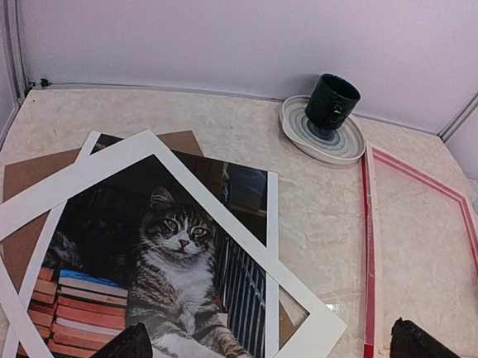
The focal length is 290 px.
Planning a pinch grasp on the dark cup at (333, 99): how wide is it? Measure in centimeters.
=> 8.2 cm
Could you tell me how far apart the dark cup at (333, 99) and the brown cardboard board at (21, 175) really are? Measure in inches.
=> 20.8 in
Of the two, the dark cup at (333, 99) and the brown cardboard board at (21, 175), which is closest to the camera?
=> the brown cardboard board
